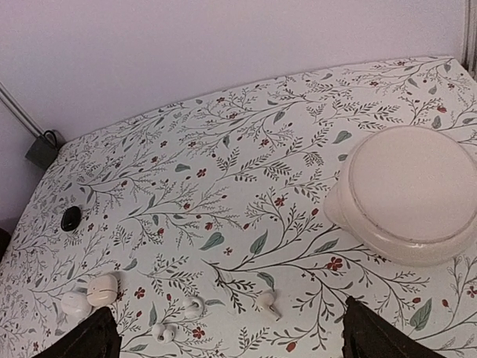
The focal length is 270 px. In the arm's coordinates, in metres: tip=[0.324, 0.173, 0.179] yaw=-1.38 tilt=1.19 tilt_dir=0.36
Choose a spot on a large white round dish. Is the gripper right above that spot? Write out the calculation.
Large white round dish: at (409, 192)
Spot straight below the gripper: (299, 351)
Gap right in the image: about 0.145 m
Gap up in the image: about 0.124 m
Image right, in the arm's axes = (cos(yaw), sin(yaw)) = (cos(-1.38), sin(-1.38)) = (0.190, -0.982)
Image up, in the arm's axes = (-sin(yaw), cos(yaw)) = (0.982, 0.190)
Move = gap right * image right + gap up * image up = 0.145 * (0.190, -0.982) + 0.124 * (0.982, 0.190) = (0.149, -0.119) m
Goal = tip + move = (0.324, 0.173) + (0.149, -0.119) = (0.473, 0.054) m
Length of the move = sqrt(0.149^2 + (-0.119)^2) = 0.191 m
Lined up (within 0.02 m)? 0.191 >= 0.02, so no
